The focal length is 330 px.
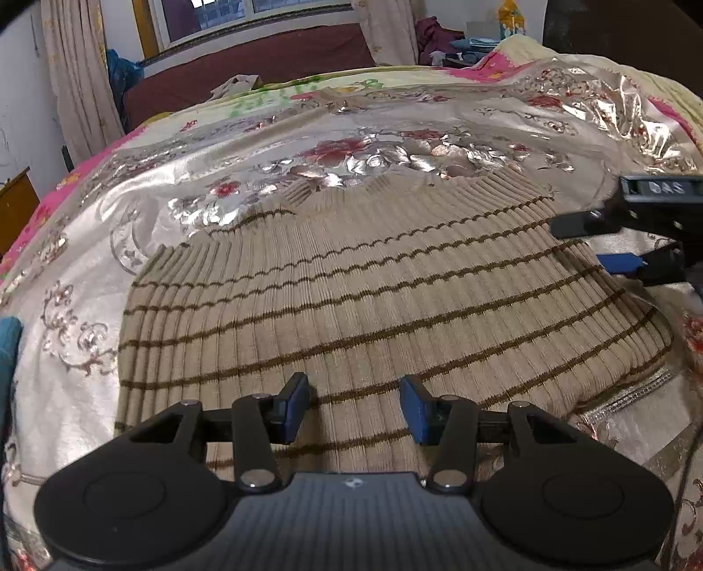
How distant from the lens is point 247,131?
1.798 feet

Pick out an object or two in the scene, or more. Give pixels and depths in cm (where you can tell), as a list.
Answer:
- shiny silver floral bedspread (66,351)
- blue cloth (9,346)
- beige striped sweater (373,298): 19.0 cm

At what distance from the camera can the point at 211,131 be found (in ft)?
2.112

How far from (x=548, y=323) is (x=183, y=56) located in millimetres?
2379

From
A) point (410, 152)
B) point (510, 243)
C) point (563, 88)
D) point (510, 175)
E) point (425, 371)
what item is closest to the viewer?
point (425, 371)

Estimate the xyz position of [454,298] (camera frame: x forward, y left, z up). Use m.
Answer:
(0.186, -0.059, 0.004)

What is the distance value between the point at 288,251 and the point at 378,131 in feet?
1.032

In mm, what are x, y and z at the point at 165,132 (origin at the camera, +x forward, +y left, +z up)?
(780, 576, 528)

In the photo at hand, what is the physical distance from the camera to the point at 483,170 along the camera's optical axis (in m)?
0.343

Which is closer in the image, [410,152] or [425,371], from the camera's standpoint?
[425,371]

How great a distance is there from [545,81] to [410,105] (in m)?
0.453

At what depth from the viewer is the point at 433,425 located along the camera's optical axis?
0.331 ft

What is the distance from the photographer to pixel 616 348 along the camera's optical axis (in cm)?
15.0

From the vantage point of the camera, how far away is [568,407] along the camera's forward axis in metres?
0.140

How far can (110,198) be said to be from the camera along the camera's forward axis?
0.386m

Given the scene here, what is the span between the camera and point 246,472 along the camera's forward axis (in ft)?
0.200

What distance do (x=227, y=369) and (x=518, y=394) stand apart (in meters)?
0.153

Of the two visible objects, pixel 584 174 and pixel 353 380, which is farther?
pixel 584 174
